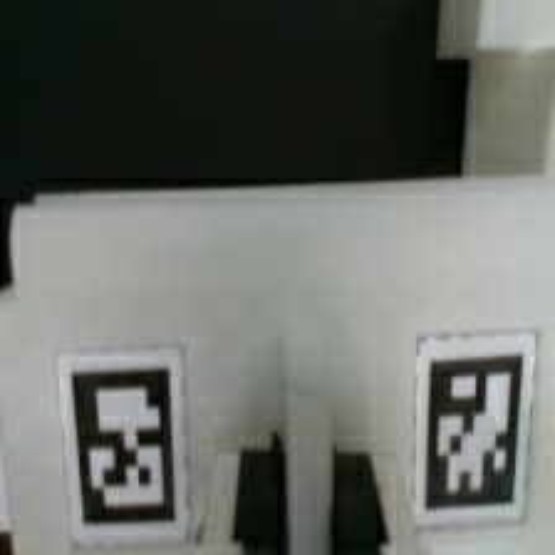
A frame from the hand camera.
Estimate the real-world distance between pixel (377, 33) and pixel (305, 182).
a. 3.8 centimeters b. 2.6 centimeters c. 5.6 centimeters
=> a
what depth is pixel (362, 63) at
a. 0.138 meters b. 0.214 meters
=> a
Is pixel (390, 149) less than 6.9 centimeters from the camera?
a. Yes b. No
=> b
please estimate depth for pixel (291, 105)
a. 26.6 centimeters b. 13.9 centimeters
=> b
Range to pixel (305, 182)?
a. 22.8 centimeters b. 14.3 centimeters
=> b
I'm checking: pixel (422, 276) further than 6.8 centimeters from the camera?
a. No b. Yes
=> b
